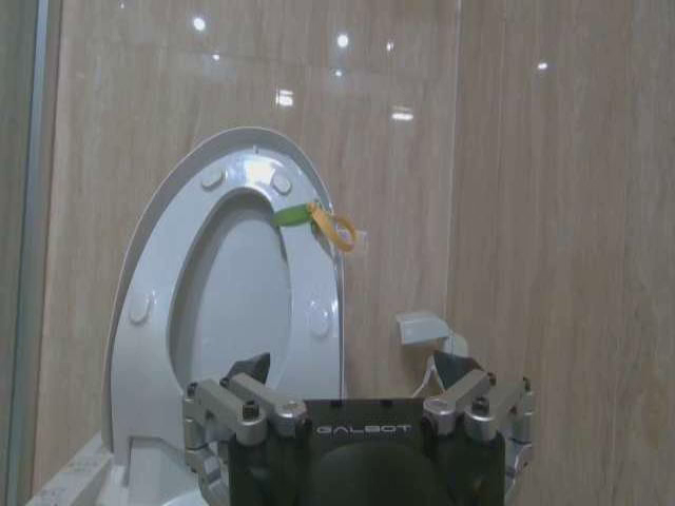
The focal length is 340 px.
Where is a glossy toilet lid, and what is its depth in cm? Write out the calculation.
Position in the image: (222, 287)
Opposite edges: (116, 297), (341, 297)
Apparent size = 341 - 116 = 225 px
Real size ≈ 38.2 cm
Depth = focal length × real size / apparent size = 340 × 38.2 / 225 = 57.7 cm
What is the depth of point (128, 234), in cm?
88.0
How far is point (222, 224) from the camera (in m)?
0.635
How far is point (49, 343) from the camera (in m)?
0.850
